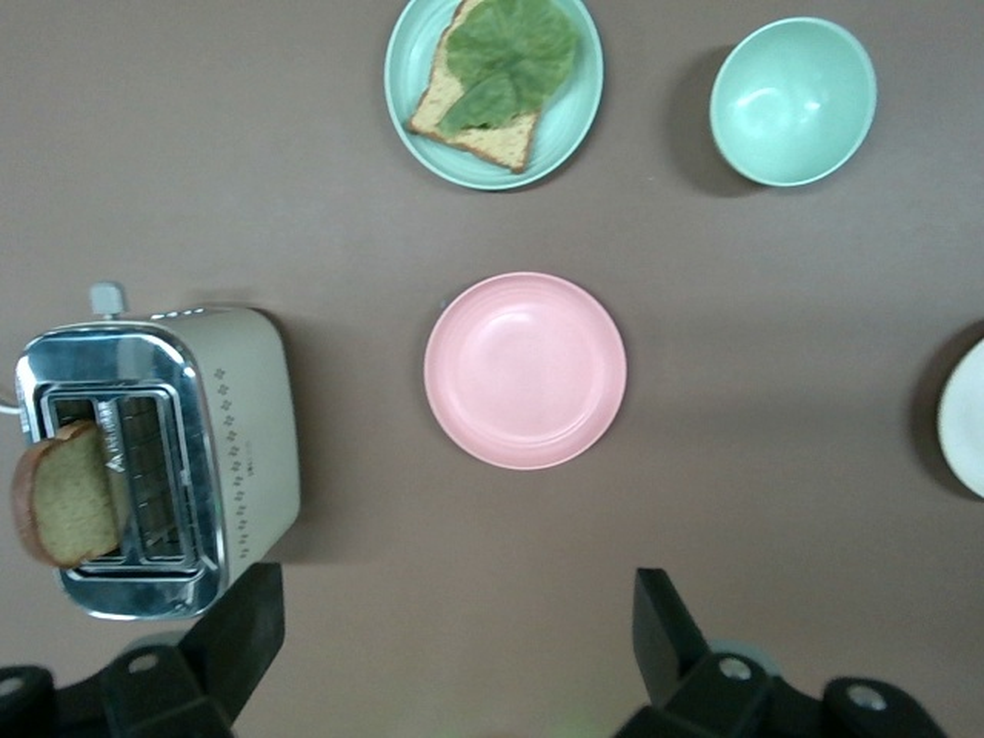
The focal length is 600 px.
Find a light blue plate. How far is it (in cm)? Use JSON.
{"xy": [569, 116], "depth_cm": 54.9}
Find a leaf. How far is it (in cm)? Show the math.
Pixel: (511, 53)
Edges: (449, 67), (572, 67)
Apparent size = 572 - 449 = 123 px
Physical size ≈ 11.0 cm
Depth = focal length * physical size / apparent size = 600 * 11.0 / 123 = 53.7 cm
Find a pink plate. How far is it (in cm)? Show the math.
Pixel: (525, 362)
Edges: (455, 300), (595, 441)
Apparent size = sqrt((595 - 455)^2 + (441 - 300)^2) = 199 px
Physical size ≈ 19.9 cm
Depth = focal length * physical size / apparent size = 600 * 19.9 / 199 = 60.0 cm
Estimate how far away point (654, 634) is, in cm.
13.0
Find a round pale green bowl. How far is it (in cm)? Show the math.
Pixel: (794, 93)
Edges: (711, 101), (875, 101)
Apparent size = 875 - 711 = 164 px
Physical size ≈ 13.5 cm
Depth = focal length * physical size / apparent size = 600 * 13.5 / 164 = 49.4 cm
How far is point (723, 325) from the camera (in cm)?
58.7
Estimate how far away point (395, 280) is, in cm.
60.1
